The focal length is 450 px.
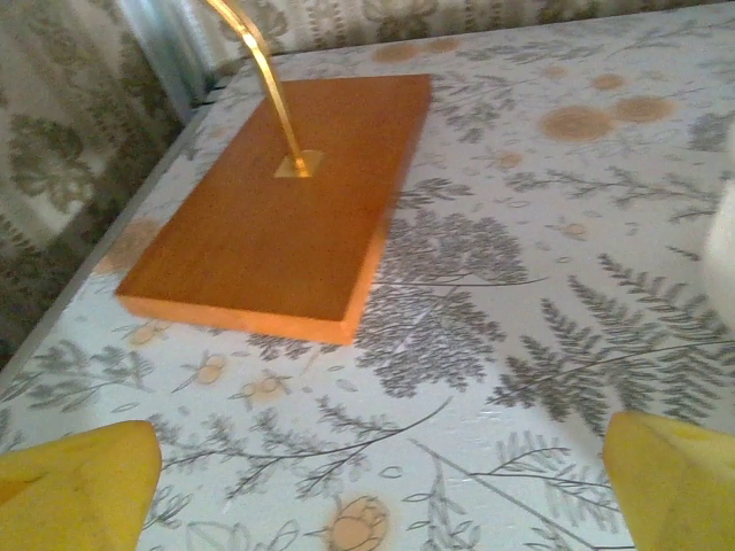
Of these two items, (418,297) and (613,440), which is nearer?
(613,440)

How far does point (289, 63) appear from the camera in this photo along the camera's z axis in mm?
405

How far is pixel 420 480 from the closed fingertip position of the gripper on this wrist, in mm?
69

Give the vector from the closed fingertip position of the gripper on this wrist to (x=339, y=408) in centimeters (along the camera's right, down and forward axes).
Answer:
(-1.4, 1.7, 8.0)

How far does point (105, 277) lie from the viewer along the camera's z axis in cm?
25.1

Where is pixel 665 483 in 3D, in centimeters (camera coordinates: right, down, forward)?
(5.0, 3.5, 7.5)

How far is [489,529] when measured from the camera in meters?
0.138

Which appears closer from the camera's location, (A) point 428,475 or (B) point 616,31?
(A) point 428,475

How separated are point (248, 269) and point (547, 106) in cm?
21.6

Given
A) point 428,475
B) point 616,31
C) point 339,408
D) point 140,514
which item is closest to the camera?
point 140,514

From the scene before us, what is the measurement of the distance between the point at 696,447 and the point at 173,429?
0.573 feet

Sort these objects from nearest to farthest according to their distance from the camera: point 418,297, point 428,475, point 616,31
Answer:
point 428,475 → point 418,297 → point 616,31

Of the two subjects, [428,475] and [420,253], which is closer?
[428,475]

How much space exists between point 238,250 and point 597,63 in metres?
0.279

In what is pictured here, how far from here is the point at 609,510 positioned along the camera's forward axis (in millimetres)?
136

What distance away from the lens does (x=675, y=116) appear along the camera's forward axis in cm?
25.8

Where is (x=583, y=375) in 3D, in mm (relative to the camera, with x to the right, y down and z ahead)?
(79, 37, 165)

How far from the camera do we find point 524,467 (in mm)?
148

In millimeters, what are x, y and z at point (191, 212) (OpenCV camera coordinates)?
(-99, -35, 246)

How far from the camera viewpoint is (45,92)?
0.316 meters

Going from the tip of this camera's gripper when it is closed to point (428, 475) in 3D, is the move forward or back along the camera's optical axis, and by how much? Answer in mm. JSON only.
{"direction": "forward", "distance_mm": 58}

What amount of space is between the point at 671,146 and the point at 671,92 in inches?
2.29

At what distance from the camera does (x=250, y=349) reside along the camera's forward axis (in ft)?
0.657

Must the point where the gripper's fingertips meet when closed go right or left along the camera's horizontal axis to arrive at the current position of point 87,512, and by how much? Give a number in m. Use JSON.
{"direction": "left", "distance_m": 0.049}

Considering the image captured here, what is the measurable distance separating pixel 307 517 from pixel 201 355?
0.089 m

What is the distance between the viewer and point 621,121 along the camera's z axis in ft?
0.864

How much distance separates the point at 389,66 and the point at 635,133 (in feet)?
0.653
